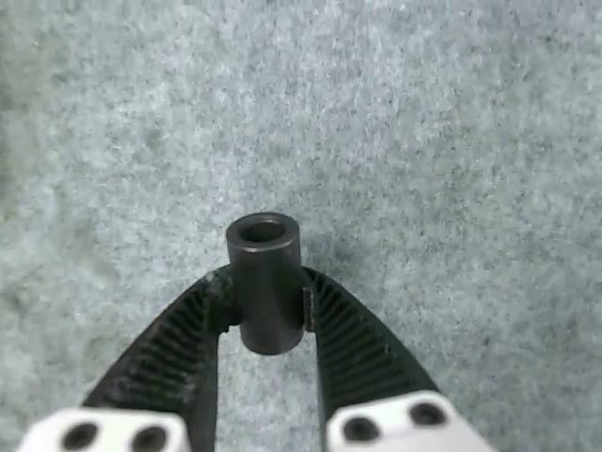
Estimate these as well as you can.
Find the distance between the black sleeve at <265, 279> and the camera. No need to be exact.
11 cm
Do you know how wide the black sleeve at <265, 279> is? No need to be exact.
2 cm
